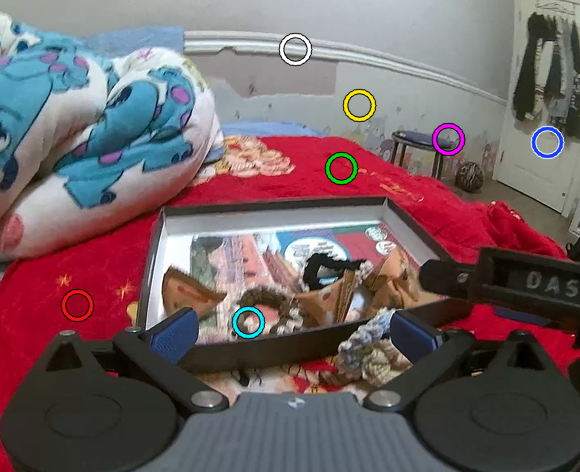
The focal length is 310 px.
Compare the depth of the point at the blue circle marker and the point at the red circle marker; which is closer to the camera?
point at the red circle marker
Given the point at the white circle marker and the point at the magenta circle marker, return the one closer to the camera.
point at the white circle marker
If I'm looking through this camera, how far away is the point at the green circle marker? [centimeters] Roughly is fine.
64
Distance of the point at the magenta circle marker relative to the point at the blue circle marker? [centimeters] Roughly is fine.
115
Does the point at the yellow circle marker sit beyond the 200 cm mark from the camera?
Nope
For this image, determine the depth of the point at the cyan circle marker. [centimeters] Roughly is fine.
26
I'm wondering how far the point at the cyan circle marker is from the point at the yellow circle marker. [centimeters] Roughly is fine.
148
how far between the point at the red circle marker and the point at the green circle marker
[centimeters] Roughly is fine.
55
